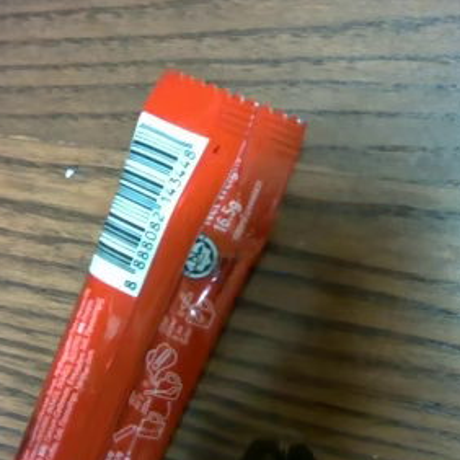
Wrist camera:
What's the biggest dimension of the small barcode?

Along its longest axis, the small barcode measures 3.2 cm.

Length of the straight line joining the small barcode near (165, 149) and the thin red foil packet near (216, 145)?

The real-world distance between the small barcode near (165, 149) and the thin red foil packet near (216, 145) is approximately 1.0 cm.

